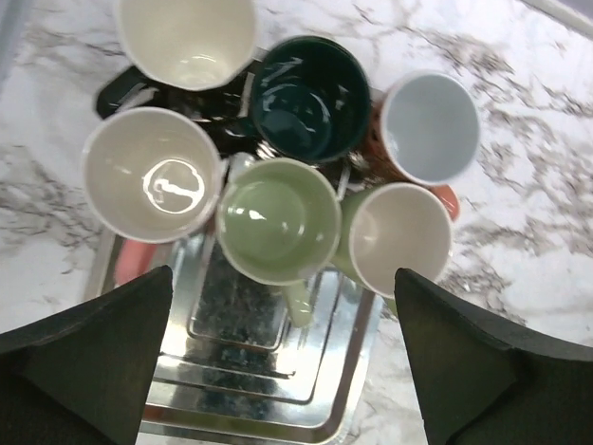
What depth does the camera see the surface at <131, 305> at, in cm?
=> 11.2
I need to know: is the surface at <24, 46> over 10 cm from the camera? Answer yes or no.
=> yes
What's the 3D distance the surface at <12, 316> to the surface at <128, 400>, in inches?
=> 10.7
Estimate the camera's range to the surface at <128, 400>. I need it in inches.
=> 4.3
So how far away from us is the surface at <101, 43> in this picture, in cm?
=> 31.5
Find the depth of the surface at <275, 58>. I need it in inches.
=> 10.1
